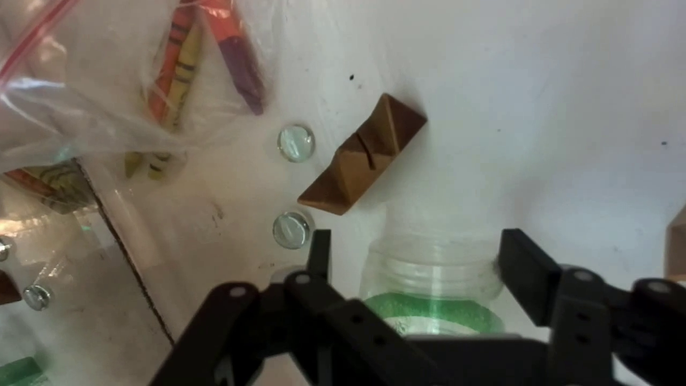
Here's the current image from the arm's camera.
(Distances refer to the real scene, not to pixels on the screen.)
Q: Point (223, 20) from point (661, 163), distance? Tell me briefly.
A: As the crow flies, point (223, 20) to point (661, 163) is 191 mm.
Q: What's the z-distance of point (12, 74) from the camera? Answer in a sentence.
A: Relative to the camera, point (12, 74) sits at a depth of 99 mm.
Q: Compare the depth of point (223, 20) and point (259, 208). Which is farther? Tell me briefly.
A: For point (223, 20) versus point (259, 208), the deeper object is point (259, 208).
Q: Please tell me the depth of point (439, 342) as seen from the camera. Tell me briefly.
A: Point (439, 342) is at a depth of 94 mm.
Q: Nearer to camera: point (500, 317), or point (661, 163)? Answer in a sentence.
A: Measured from the camera, the closer of point (500, 317) and point (661, 163) is point (661, 163).
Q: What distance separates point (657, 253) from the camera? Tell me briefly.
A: In camera coordinates, point (657, 253) has a depth of 162 mm.
